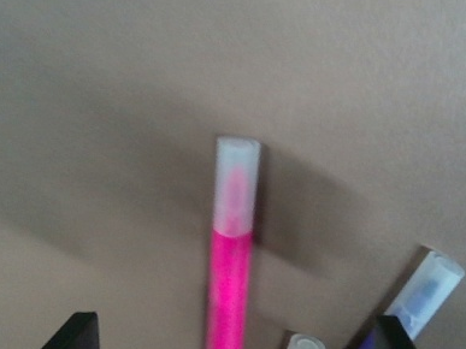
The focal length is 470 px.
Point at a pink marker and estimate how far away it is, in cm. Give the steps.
Location: (228, 295)
Edges: (209, 280), (249, 282)
Apparent size = √((249 - 209)² + (282 - 280)²) = 40 px
Actual size ≈ 1.6 cm
Depth = focal length × actual size / apparent size = 470 × 1.6 / 40 = 18.8 cm
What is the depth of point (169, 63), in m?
0.170
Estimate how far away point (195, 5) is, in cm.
16.2
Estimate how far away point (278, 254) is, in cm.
19.2
